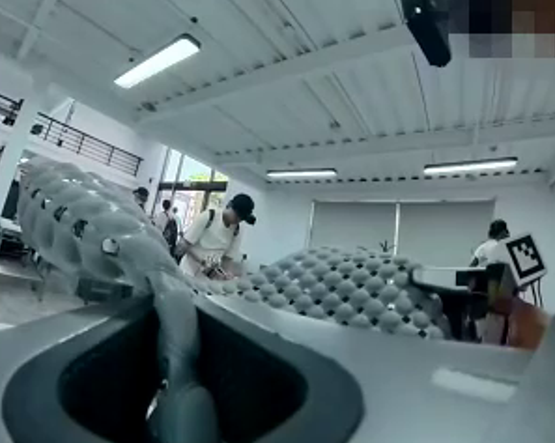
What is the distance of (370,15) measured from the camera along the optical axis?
2427 mm

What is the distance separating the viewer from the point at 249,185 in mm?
4912

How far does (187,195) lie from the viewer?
162.90 inches

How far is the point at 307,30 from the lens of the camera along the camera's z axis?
283.8 cm

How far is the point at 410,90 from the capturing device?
355.4 cm
